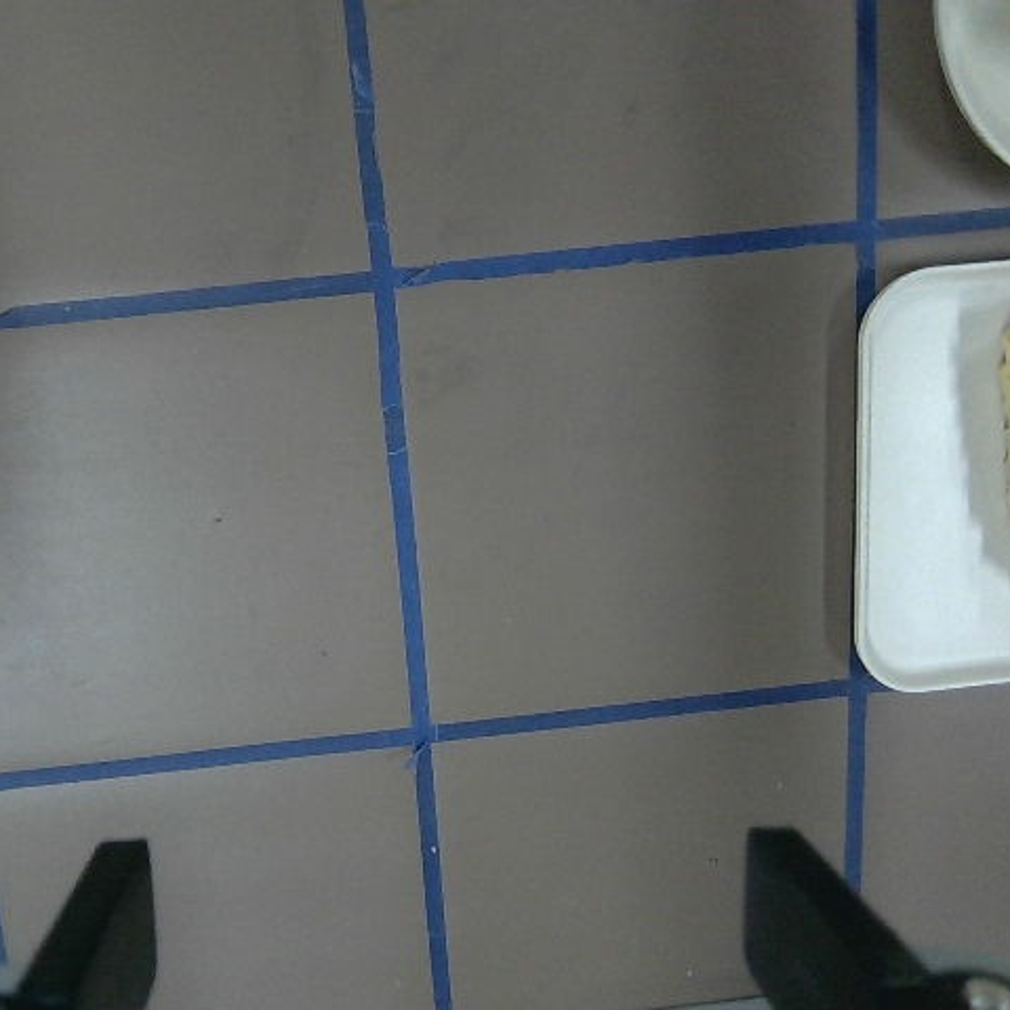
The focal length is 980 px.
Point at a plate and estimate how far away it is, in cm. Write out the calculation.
Pixel: (947, 609)
Edge pixels: (946, 268), (946, 687)
Apparent size = 687 - 268 = 419 px
True size: about 22.3 cm
Distance from the camera = focal length * true size / apparent size = 980 * 22.3 / 419 = 52.2 cm
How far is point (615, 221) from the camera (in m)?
0.47
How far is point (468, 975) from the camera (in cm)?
56.2
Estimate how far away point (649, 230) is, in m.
0.47
